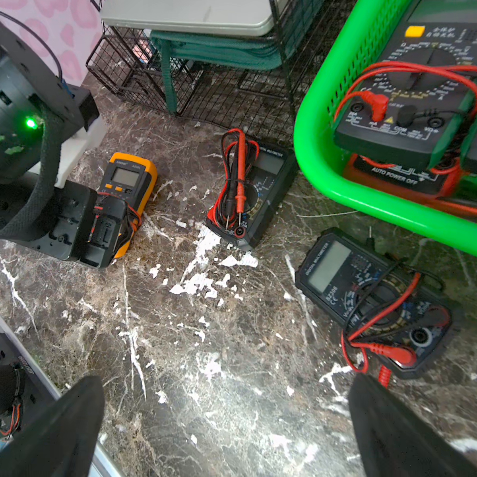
the orange multimeter at (128, 181) horizontal side vs hand - left
the green basket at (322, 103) distance along gripper axis - 0.18 m
claw tip to the black multimeter at (446, 32) distance - 0.29 m
L/R of the green basket w.r.t. gripper - right
in-hand camera vertical offset from the gripper's centerline to the green basket - 0.08 m up
